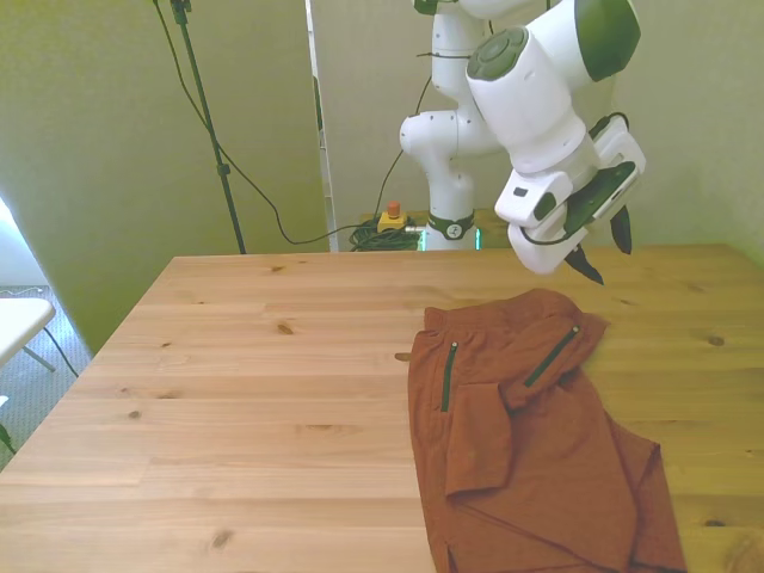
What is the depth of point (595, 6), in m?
0.48
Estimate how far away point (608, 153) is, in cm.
54.7
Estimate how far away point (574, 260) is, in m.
0.59
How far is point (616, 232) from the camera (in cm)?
61.4
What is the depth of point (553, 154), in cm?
49.5
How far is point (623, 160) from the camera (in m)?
0.56
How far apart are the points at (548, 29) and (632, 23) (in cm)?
8.1
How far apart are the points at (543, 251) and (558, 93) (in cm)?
17.6
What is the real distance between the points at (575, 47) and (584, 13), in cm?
3.1
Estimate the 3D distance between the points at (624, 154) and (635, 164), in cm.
2.1
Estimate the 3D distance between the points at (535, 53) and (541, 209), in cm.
15.7
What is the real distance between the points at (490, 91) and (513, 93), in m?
0.02
